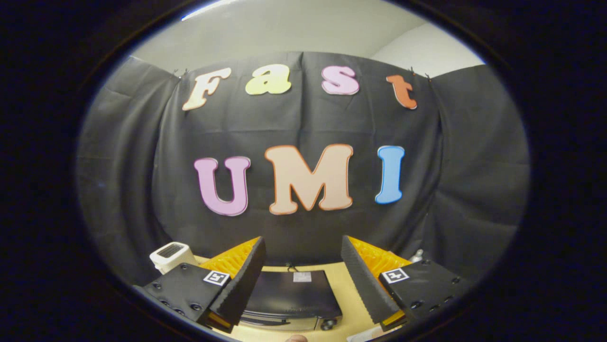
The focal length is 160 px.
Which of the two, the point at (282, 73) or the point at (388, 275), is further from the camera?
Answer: the point at (282, 73)
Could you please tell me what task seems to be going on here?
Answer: No clear task is under way; the open gripper is simply facing a display of letters.
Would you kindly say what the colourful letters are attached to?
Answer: The colourful letters are on a black curtain.
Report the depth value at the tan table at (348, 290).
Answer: 435 millimetres
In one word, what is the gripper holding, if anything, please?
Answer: Nothing
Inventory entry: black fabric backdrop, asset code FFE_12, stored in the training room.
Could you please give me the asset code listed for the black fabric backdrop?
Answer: FFE_12
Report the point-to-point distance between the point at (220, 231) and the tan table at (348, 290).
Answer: 649 millimetres
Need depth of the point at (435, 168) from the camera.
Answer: 685 millimetres
